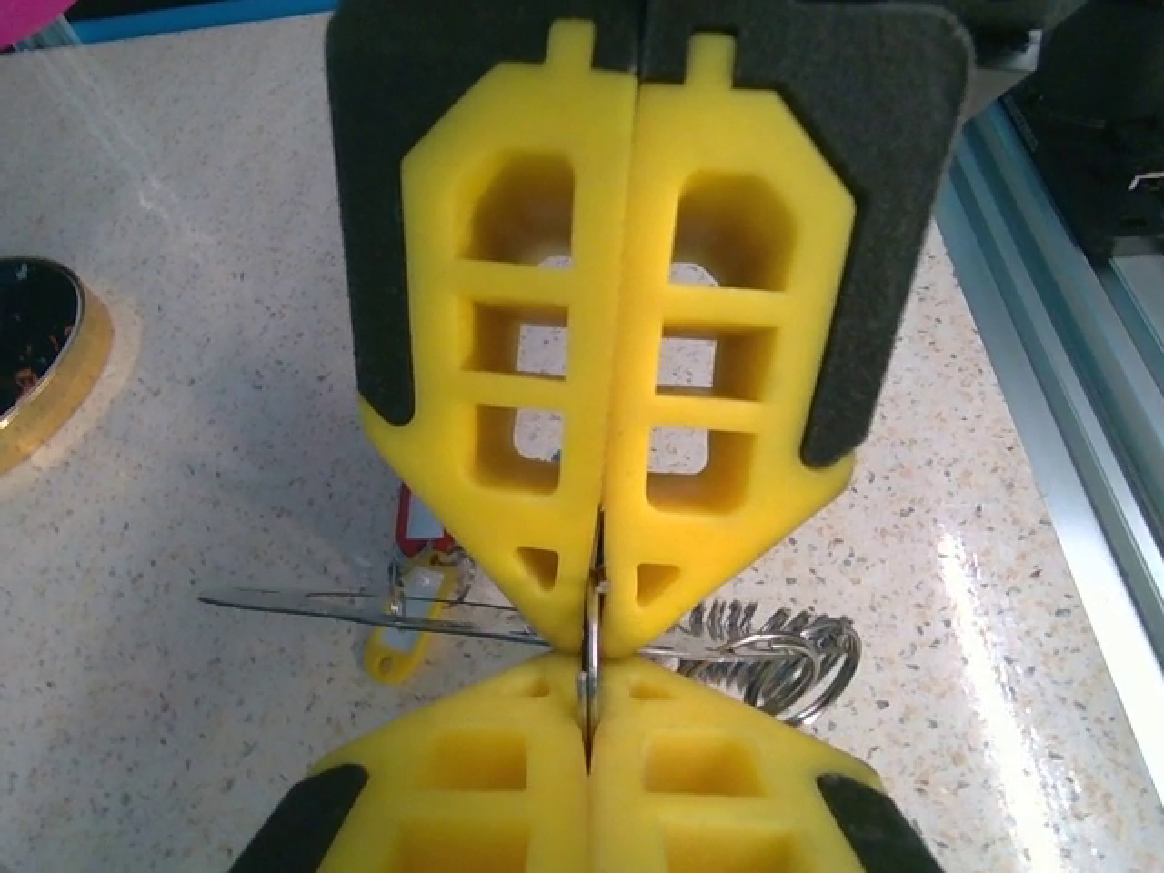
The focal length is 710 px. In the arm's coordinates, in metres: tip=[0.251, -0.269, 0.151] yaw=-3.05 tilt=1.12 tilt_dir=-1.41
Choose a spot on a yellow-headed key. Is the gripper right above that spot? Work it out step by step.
Yellow-headed key: pixel (391, 657)
Spot straight below the gripper: (591, 695)
Gap right in the image ≈ -0.090 m
Gap up in the image ≈ 0.056 m
Image right, in the arm's axes = (cos(yaw), sin(yaw)) = (cos(-3.05), sin(-3.05)) = (-0.996, -0.091)
Image up, in the arm's axes = (-sin(yaw), cos(yaw)) = (0.091, -0.996)
Move = gap right × image right + gap up × image up = -0.090 × (-0.996, -0.091) + 0.056 × (0.091, -0.996) = (0.095, -0.048) m
New position = tip + move = (0.251, -0.269) + (0.095, -0.048) = (0.346, -0.317) m
Distance to move = √(0.095² + (-0.048)²) = 0.106 m
Lined up (within 0.02 m)? 0.106 ≥ 0.02, so no
